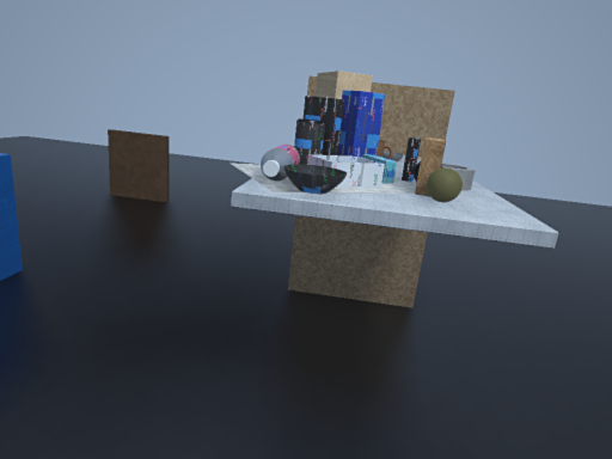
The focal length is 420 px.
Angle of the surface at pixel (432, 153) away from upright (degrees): 0
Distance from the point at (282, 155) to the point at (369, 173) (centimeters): 19
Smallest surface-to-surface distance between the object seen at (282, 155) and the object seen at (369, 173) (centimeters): 2
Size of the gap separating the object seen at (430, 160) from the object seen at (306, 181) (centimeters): 16
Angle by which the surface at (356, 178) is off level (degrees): 90
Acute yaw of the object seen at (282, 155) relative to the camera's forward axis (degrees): 5
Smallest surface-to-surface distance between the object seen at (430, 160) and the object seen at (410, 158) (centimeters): 10
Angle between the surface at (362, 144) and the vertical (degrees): 0
